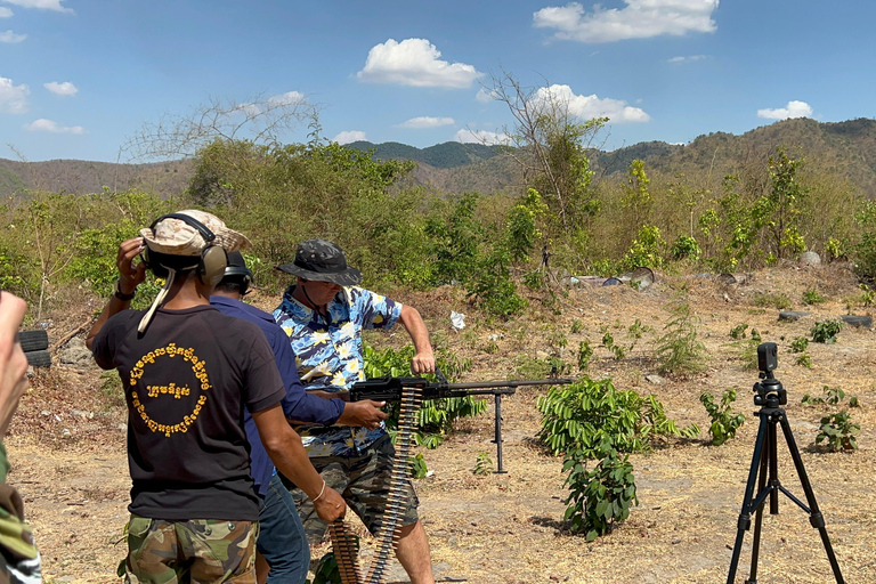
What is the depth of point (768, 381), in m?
3.393
